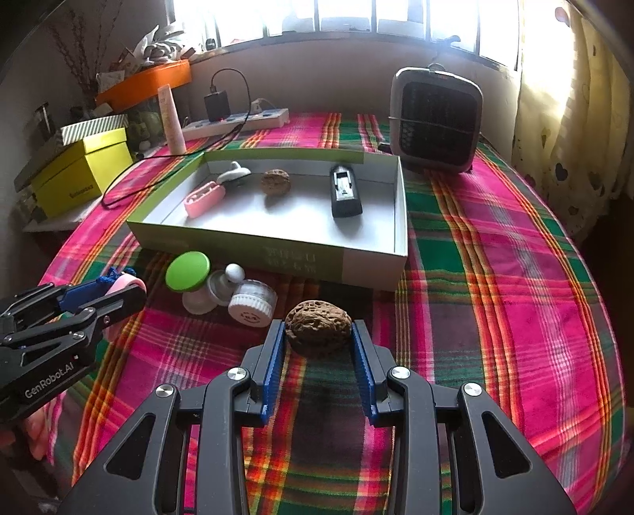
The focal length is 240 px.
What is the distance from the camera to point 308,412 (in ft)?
0.367

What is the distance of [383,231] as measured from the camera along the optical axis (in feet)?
0.648

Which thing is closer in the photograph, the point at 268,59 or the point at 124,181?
the point at 124,181

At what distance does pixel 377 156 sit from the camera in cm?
22.8

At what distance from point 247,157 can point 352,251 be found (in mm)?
201

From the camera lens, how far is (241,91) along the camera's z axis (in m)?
0.515

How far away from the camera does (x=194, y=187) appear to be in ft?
0.874

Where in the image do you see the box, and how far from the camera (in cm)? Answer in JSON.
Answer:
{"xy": [277, 250], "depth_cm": 15.3}

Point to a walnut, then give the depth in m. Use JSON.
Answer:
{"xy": [317, 323], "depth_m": 0.103}

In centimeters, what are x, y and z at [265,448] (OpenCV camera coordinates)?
(-2.6, 9.5, 9.9)

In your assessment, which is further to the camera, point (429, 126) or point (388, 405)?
point (429, 126)

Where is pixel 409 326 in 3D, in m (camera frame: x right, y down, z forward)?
(0.059, 0.038, 0.142)

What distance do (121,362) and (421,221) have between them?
279 mm

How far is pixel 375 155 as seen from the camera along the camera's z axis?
0.745ft

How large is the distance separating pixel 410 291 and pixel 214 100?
20.37 inches

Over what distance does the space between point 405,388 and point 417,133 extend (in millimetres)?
282

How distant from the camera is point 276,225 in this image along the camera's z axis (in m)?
0.210

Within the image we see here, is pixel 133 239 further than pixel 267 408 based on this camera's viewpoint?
Yes

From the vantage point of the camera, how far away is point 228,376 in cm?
7.6
